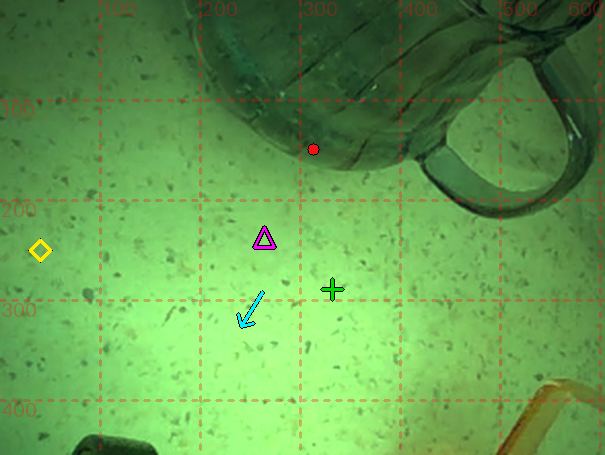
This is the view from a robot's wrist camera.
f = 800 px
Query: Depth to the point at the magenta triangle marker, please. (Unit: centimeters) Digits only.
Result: 25.5
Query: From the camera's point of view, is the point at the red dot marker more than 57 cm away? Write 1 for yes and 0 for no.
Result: 0
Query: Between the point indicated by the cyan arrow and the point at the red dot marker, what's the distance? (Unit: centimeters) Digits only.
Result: 5.9
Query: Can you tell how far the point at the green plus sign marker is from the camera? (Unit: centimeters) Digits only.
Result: 26.6
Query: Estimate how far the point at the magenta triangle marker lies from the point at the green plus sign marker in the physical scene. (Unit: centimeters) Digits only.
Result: 3.0
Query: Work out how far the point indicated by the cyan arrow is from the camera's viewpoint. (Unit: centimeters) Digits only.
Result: 24.8
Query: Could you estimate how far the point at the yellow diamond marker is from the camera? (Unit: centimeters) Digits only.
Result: 22.0
